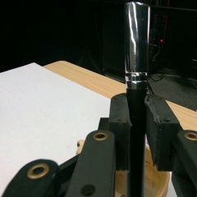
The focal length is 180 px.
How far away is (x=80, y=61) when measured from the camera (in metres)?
1.528

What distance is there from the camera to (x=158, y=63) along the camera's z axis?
75.54 inches

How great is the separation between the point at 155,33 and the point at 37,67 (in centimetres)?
155.5

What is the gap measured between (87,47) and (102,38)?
0.641 feet

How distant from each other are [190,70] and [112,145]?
6.741 ft

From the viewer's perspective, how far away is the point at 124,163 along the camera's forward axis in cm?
7.3

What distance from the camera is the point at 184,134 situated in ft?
0.213

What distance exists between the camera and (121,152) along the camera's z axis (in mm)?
72

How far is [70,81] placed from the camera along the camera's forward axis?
1.586ft

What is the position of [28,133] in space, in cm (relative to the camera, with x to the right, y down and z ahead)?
(-12.1, 6.1, 32.9)

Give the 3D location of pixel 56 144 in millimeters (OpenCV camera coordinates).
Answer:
(-68, 74, 301)

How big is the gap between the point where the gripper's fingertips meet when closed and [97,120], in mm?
235

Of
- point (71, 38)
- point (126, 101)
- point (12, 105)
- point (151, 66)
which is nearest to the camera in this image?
point (126, 101)

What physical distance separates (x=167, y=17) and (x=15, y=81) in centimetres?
169.9

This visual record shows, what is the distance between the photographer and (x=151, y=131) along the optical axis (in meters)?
0.078

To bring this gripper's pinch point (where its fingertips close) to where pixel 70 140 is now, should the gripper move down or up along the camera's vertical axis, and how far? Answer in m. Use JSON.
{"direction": "down", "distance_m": 0.063}

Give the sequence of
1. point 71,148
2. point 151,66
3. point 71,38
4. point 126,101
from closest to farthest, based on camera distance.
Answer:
point 126,101 → point 71,148 → point 71,38 → point 151,66

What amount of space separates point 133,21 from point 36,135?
0.948 feet

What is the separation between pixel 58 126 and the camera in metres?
0.337

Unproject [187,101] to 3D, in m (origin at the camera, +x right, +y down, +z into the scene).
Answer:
(0.774, 0.025, 1.468)

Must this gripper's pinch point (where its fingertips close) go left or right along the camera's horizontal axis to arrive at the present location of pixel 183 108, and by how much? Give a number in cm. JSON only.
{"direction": "right", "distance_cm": 16.6}

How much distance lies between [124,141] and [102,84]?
1.411 ft

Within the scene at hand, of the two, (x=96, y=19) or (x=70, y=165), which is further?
(x=96, y=19)

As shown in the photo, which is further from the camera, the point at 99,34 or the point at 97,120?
the point at 99,34

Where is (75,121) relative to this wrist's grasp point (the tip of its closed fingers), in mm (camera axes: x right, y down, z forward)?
(-64, 38, 234)

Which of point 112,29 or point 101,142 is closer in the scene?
point 101,142

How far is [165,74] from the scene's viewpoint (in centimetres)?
192.1
